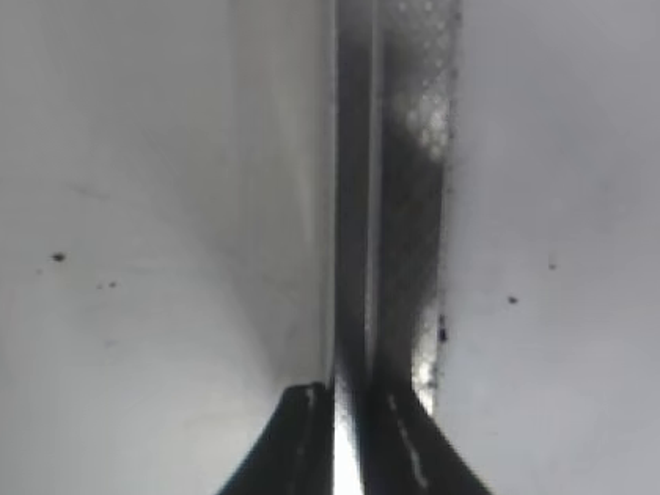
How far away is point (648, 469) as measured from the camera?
0.128 m

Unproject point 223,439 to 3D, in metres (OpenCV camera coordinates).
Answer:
(-0.017, 0.030, 0.123)

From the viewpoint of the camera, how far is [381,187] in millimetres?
108

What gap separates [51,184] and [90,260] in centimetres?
1.2

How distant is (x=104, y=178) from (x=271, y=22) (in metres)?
0.031

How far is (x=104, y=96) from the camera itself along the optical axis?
10.4 cm

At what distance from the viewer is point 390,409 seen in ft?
0.354

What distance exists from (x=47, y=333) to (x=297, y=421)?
1.58 inches

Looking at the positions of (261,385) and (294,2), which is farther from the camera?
(261,385)

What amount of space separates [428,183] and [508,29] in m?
0.023

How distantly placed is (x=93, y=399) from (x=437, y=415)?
0.173 ft

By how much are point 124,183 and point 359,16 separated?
1.55 inches

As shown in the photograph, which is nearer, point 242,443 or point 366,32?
point 366,32

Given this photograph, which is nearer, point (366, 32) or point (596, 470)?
point (366, 32)

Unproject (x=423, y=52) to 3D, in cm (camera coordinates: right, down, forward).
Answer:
(1.2, -2.6, 10.2)

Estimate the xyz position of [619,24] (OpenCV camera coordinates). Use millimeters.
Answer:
(38, -29, 103)

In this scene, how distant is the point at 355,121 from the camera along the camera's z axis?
0.105 m

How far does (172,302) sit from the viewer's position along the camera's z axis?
116mm

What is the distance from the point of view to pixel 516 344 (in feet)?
0.388

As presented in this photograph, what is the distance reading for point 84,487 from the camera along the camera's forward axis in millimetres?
122

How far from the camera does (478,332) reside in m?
0.117
